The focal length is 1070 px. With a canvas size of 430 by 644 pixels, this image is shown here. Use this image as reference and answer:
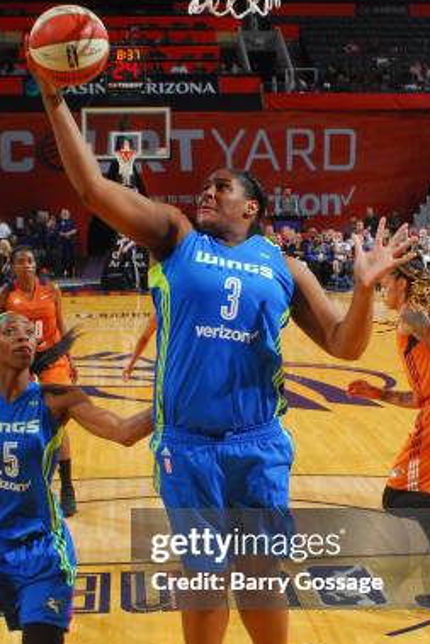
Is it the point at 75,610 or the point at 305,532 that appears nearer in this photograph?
the point at 75,610

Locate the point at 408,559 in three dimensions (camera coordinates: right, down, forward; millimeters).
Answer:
(1124, 1379, 6164)

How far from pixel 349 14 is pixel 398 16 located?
1.45 meters

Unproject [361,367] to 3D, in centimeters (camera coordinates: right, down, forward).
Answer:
(173, 54, 1269)

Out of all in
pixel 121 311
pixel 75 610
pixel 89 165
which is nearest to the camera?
pixel 89 165

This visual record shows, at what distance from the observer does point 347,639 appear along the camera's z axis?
517cm

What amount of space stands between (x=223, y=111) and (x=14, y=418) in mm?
21704

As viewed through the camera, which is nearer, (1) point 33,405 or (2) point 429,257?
(1) point 33,405

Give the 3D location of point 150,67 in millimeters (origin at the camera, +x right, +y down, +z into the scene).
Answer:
(-1501, -5906, 25327)

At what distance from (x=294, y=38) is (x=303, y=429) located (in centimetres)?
2304

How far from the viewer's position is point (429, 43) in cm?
3081

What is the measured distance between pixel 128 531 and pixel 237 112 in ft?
62.7

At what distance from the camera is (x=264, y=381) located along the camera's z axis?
353 centimetres

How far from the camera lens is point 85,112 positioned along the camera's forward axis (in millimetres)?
23248

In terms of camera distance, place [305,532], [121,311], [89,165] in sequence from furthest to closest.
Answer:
1. [121,311]
2. [305,532]
3. [89,165]

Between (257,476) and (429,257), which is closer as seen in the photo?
(257,476)

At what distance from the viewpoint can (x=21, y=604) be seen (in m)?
3.61

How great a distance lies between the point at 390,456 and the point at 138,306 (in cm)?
1065

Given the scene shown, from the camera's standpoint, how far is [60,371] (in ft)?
22.6

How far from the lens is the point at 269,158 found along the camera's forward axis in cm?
2520

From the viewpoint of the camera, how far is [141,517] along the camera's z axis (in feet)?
23.3

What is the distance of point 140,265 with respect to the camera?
72.8 feet

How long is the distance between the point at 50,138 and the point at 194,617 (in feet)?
72.0
